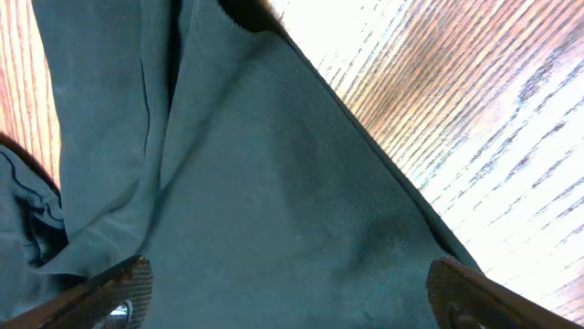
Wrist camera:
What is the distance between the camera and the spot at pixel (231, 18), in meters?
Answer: 0.141 m
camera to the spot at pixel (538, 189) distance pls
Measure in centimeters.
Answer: 13.4 cm
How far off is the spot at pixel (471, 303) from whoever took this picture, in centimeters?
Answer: 7.4 cm
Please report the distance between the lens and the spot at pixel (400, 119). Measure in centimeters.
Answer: 14.0 cm
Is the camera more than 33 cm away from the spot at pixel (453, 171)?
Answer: no
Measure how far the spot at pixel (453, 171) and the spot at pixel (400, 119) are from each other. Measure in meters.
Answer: 0.036 m
